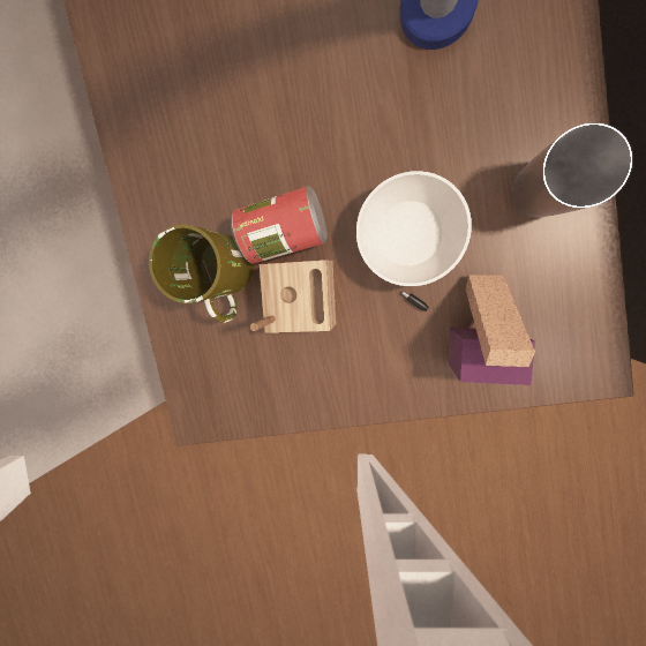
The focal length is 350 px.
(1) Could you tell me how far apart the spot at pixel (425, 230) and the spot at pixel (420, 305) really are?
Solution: roughly 9.9 centimeters
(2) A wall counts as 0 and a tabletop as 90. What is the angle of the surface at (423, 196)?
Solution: roughly 34 deg
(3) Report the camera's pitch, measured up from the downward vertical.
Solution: roughly 13 deg
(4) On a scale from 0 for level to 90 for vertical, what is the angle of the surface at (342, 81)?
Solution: roughly 0 deg
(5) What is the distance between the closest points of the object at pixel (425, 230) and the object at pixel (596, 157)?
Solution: roughly 6.2 centimeters
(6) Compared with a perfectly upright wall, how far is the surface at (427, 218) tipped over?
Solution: roughly 90 deg
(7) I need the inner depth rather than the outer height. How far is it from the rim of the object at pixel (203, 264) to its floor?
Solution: roughly 11.2 centimeters
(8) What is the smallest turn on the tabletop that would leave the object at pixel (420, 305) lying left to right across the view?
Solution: roughly 34 deg
